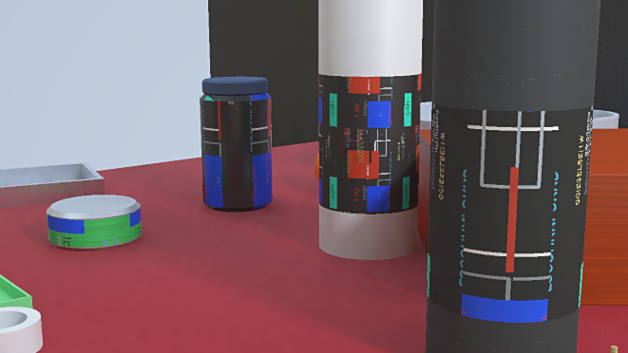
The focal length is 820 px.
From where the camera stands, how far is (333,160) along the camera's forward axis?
698 millimetres

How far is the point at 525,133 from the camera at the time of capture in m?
0.428

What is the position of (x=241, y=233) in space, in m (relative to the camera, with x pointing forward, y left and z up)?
(0.784, 0.069, -0.055)

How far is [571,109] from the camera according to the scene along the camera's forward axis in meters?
0.432

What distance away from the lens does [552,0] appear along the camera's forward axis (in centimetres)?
41.6

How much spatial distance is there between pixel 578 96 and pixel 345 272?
28.4 cm

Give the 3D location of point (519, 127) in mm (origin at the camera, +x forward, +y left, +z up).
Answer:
(428, -106, 25)

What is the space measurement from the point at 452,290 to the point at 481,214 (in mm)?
49

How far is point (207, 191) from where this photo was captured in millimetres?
875

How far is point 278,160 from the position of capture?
1.179m

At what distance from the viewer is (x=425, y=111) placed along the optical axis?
3.679 ft

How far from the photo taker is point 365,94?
67.3 cm

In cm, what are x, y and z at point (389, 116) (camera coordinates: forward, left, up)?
(67.8, -6.2, 4.9)

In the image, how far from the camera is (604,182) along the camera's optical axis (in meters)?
0.571
